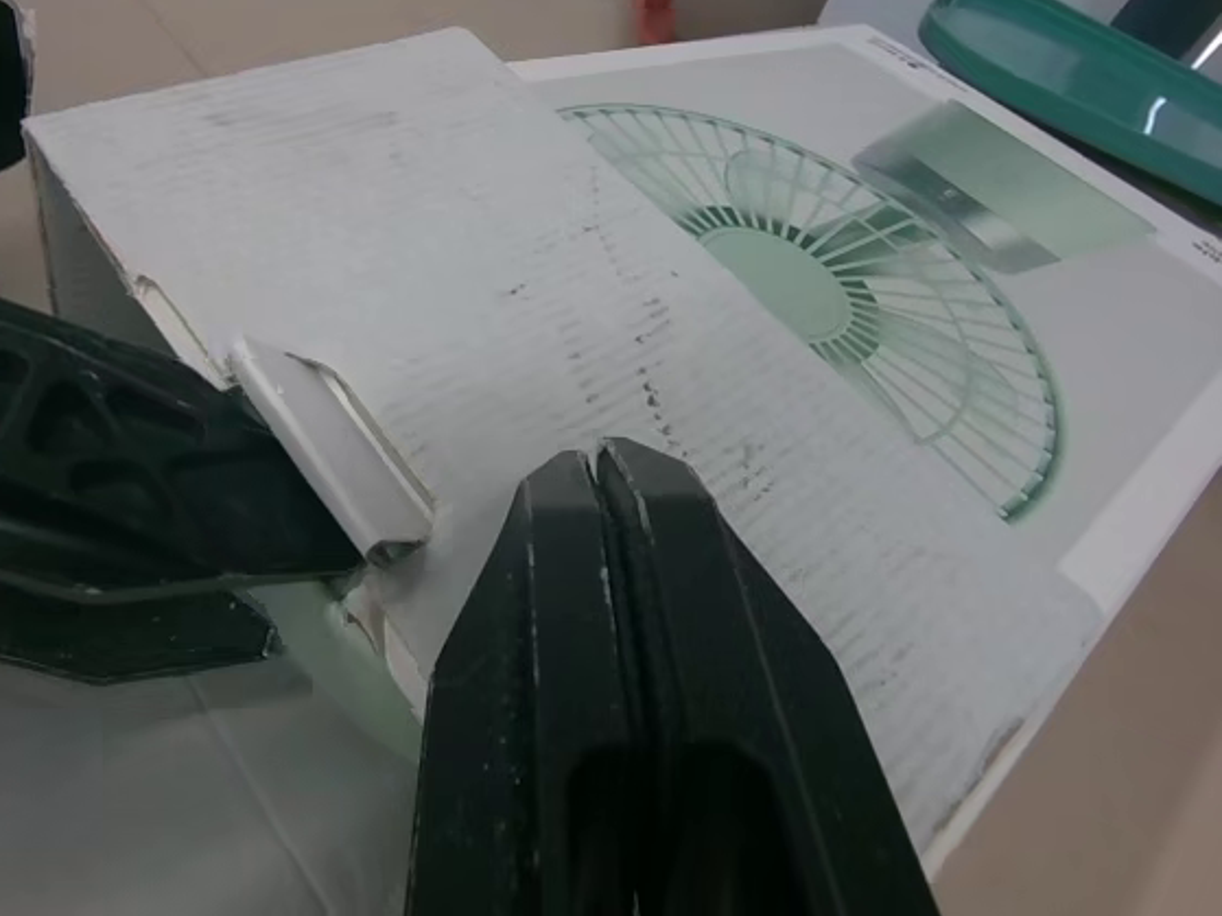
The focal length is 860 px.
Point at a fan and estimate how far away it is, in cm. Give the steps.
Pixel: (855, 272)
Opposite edges: (675, 109), (1057, 453)
Span in pixels = √((1057 − 675)² + (453 − 109)²) = 514 px
Physical span ≈ 10.0 cm
Distance = focal length × physical span / span in pixels = 860 × 10.0 / 514 = 16.7 cm
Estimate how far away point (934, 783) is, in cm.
9.1
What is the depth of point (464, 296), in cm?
12.2
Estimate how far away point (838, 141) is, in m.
0.195
